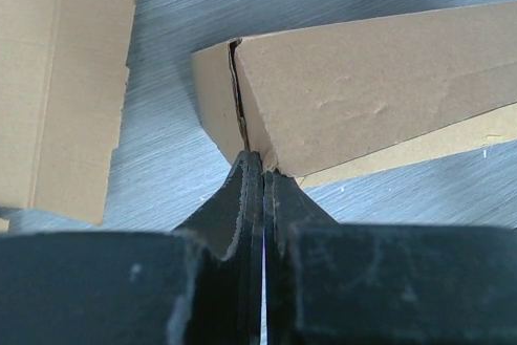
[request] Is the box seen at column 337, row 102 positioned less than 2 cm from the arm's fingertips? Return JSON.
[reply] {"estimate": false}
